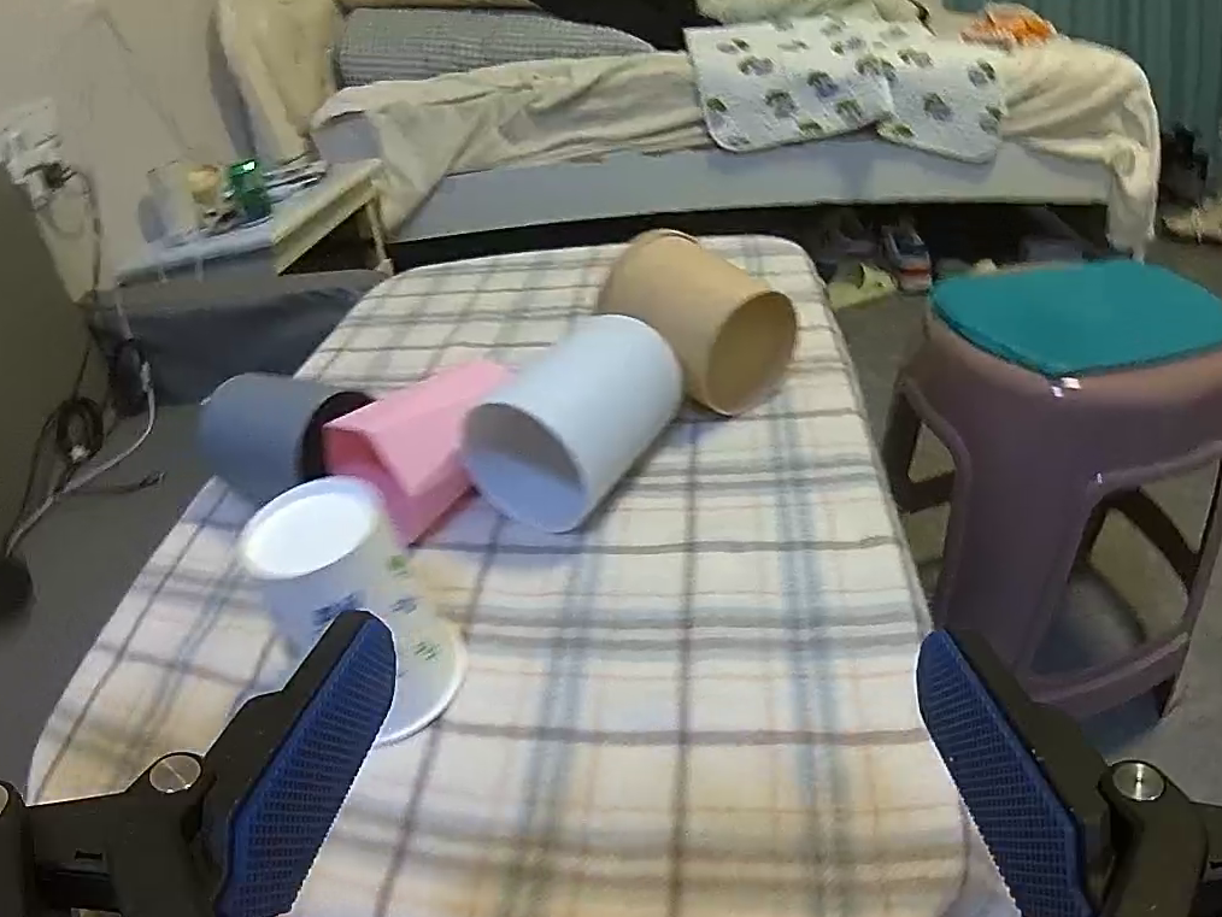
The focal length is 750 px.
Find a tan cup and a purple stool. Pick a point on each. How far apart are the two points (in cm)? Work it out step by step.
Tan cup: at (729, 330), depth ≈ 38.0 cm
Purple stool: at (1051, 450), depth ≈ 50.7 cm
Offset across the image ≈ 27.0 cm
Depth offset = 50.7 - 38.0 = 12.7 cm
Distance = sqrt(offset across the image^2 + depth offset^2) = sqrt(27.0^2 + 12.7^2) = 29.8 cm
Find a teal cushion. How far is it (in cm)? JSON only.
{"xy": [1117, 313], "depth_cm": 56.1}
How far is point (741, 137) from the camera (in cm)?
144.5
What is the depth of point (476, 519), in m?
0.355
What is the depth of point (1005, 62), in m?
1.349
